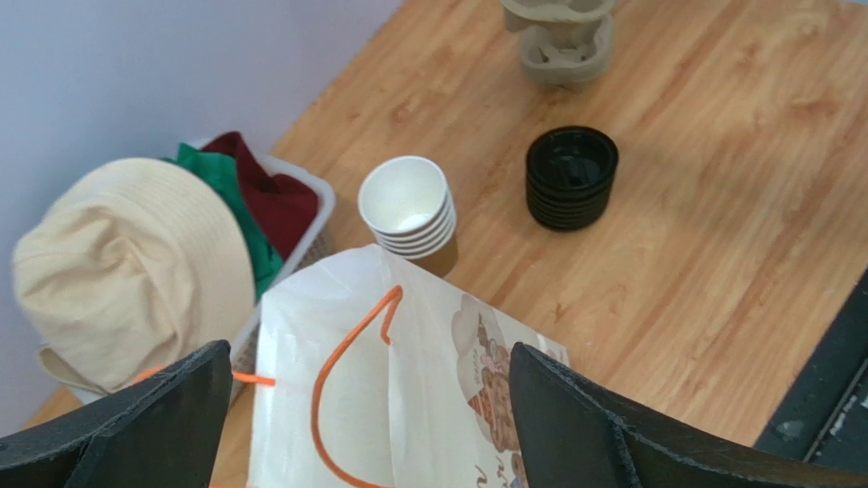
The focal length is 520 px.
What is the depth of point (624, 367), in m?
0.511
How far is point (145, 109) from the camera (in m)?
0.633
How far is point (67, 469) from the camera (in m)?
0.069
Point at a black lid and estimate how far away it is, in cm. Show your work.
Position in the image: (572, 154)
Endpoints: (572, 126), (572, 229)
Apparent size = 229 - 126 = 103 px
True size ~ 10.8 cm
Distance = focal length * true size / apparent size = 520 * 10.8 / 103 = 54.5 cm
